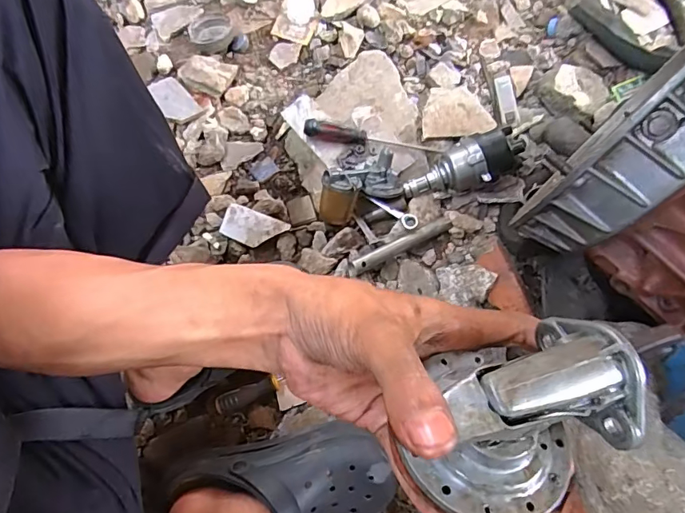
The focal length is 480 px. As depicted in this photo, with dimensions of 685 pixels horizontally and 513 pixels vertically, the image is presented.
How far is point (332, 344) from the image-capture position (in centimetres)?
21.1

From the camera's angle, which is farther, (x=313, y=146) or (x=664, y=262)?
(x=313, y=146)

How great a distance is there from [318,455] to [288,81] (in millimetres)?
616

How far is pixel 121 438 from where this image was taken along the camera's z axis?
1.402 ft

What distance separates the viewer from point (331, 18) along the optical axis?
0.879 metres

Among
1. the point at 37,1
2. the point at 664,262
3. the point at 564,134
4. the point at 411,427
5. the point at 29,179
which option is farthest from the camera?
the point at 564,134

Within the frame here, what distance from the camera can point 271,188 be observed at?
2.541 ft

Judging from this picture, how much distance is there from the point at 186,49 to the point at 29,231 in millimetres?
606

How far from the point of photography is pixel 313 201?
2.469 ft

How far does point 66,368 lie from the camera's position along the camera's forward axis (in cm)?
29.7

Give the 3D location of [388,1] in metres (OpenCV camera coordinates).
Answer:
(0.083, -0.467, 0.899)

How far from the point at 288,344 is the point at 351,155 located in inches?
22.34

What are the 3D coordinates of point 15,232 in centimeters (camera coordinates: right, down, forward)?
(-24.0, -1.7, 35.1)

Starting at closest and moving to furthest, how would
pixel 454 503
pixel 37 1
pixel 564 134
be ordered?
pixel 454 503 → pixel 37 1 → pixel 564 134

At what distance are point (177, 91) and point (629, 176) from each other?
0.691 metres

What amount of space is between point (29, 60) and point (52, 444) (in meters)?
0.272

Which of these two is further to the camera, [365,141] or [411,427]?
[365,141]

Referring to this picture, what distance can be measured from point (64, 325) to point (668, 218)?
0.482 meters

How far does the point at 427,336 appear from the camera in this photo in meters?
0.229

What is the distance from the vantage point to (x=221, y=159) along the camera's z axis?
77.6 centimetres

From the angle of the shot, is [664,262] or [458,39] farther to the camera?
[458,39]

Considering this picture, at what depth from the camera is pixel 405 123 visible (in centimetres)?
79.1

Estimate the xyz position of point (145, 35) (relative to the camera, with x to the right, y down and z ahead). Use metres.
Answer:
(-0.352, -0.395, 0.870)
